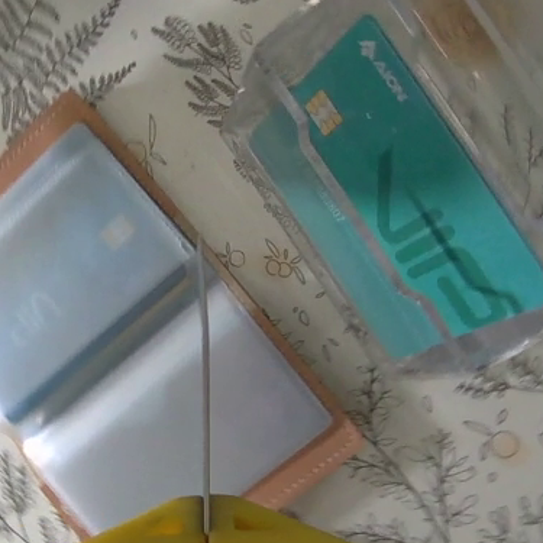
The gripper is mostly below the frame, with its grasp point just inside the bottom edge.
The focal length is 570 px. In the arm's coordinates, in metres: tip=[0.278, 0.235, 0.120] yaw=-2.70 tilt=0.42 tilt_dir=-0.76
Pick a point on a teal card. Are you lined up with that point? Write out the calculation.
Teal card: pixel (411, 196)
Spot straight below the gripper: (247, 402)
Offset right in the image ≈ 0.047 m
Offset up in the image ≈ 0.063 m
Image right, in the arm's axes = (cos(yaw), sin(yaw)) = (cos(-2.70), sin(-2.70)) = (-0.904, -0.427)
Image up, in the arm's axes = (-sin(yaw), cos(yaw)) = (0.427, -0.904)
Move = offset right * image right + offset up * image up = 0.047 * (-0.904, -0.427) + 0.063 * (0.427, -0.904) = (-0.016, -0.077) m
Goal = tip + move = (0.278, 0.235) + (-0.016, -0.077) = (0.262, 0.158) m
Distance to move = sqrt((-0.016)^2 + (-0.077)^2) = 0.079 m
Lined up (within 0.02 m)? 0.079 >= 0.02, so no
